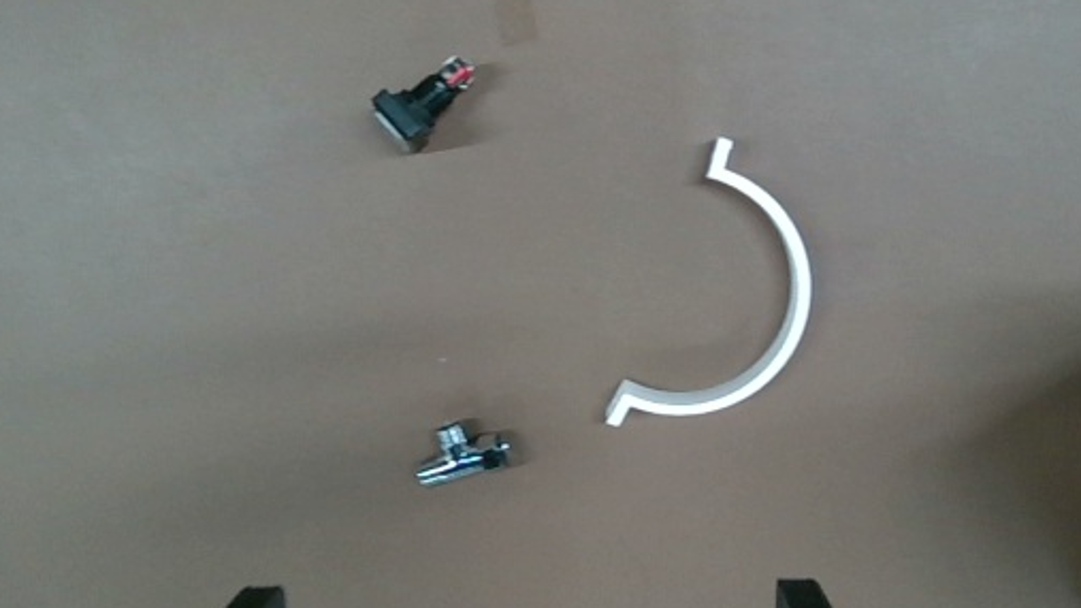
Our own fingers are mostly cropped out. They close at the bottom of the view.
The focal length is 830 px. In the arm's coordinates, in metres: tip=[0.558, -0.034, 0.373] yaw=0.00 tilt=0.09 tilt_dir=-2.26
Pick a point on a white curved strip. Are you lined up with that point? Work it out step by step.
White curved strip: pixel (632, 395)
Going straight down, the gripper lands at: (607, 291)
Error right in the picture: about 0.016 m
Error up in the picture: about -0.066 m
Picture right, in the arm's axes = (cos(yaw), sin(yaw)) = (cos(0.00), sin(0.00)) = (1.000, 0.000)
Picture up, in the arm's axes = (-sin(yaw), cos(yaw)) = (0.000, 1.000)
Move = error right * picture right + error up * picture up = 0.016 * (1.000, 0.000) + (-0.066) * (0.000, 1.000) = (0.016, -0.066) m
Target = tip + move = (0.558, -0.034) + (0.016, -0.066) = (0.574, -0.100) m
Length of the move = sqrt(0.016^2 + (-0.066)^2) = 0.068 m
Lined up (within 0.02 m)? 0.068 >= 0.02, so no
